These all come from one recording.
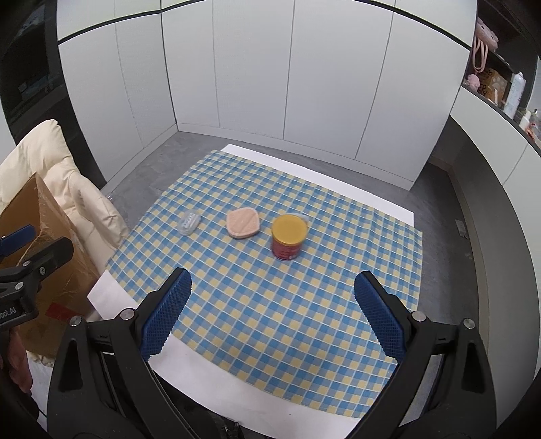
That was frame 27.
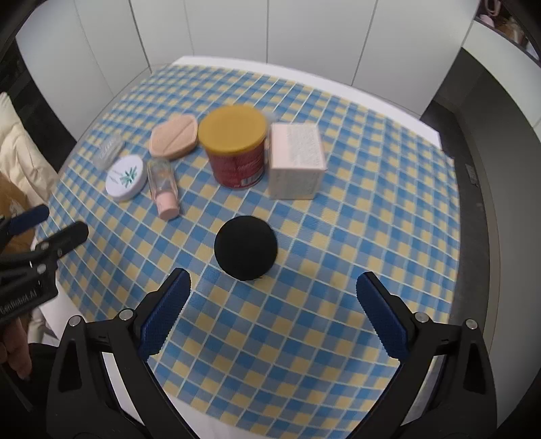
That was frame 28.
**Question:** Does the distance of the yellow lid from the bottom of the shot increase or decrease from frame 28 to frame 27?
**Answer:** decrease

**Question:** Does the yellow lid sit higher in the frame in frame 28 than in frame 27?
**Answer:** yes

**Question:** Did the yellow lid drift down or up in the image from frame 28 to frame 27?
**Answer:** down

